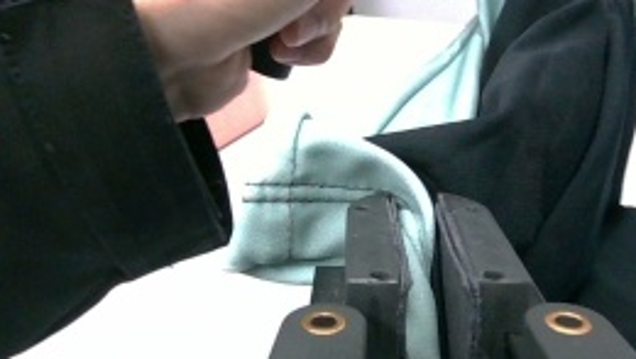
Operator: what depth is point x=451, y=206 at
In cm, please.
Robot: 10.0 centimeters.
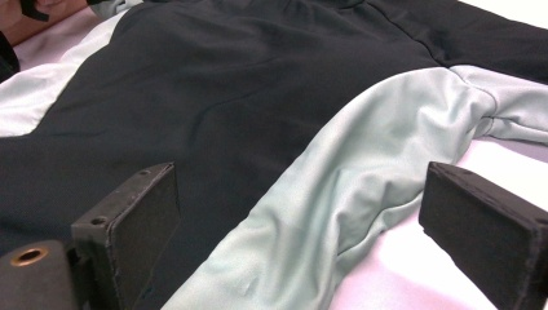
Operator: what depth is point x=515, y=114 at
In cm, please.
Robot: 14.3 centimeters.
